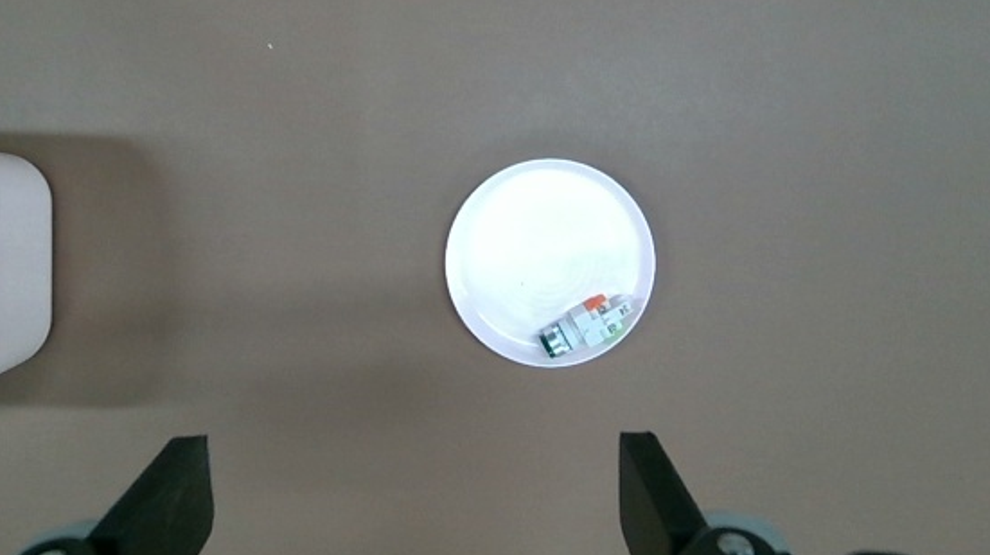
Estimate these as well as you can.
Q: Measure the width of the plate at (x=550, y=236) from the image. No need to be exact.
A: 185 millimeters.
